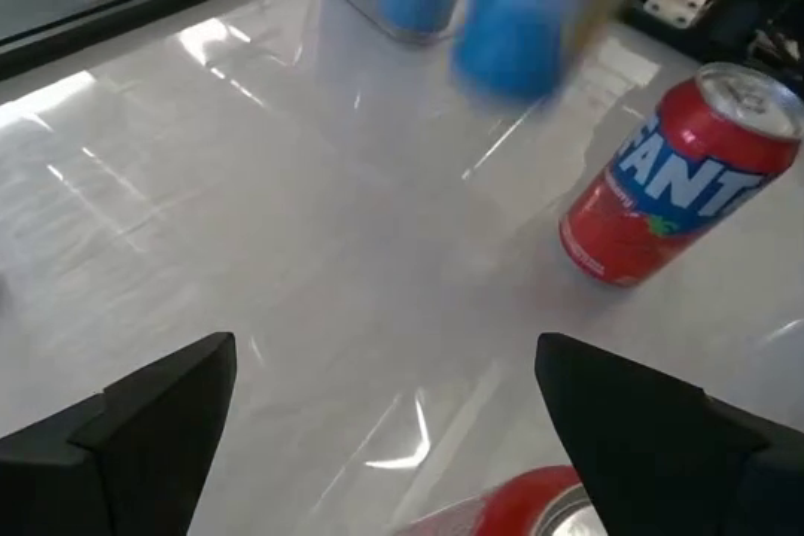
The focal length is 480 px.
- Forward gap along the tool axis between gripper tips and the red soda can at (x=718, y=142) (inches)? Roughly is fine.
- 5 in more.
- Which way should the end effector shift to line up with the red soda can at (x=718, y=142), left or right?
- My answer: right.
